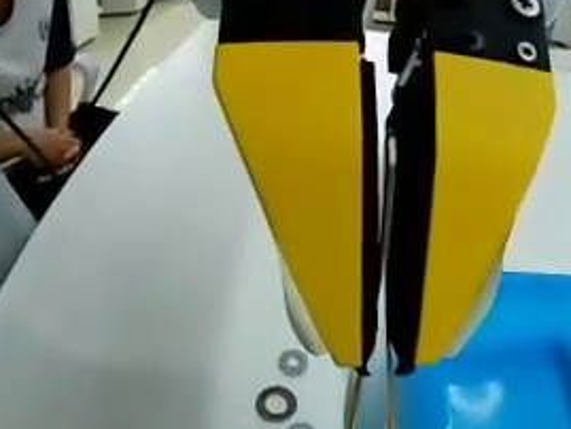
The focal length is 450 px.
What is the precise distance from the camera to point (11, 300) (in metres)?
0.242

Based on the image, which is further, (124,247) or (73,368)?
(124,247)

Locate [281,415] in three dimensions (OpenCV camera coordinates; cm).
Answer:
(-0.5, 9.3, 19.5)

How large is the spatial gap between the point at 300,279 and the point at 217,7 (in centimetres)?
4.9

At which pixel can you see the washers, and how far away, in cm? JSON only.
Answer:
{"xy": [279, 404], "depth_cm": 19.9}

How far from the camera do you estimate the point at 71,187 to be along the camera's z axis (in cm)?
33.6

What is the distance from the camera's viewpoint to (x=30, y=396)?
193mm

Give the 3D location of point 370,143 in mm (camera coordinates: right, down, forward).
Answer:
(12, -10, 64)

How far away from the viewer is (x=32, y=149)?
27.58 inches

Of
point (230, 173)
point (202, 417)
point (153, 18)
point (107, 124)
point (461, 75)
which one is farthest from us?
point (153, 18)

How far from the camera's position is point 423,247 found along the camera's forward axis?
0.061 meters

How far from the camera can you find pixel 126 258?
27.5cm

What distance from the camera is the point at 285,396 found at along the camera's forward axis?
20.2 cm

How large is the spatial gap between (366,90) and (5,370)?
0.793ft

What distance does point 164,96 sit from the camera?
1.559ft

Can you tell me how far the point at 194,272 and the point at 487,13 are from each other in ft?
0.765

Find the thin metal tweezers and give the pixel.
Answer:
(351,423)

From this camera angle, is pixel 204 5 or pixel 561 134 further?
pixel 561 134

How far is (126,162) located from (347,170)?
0.340m
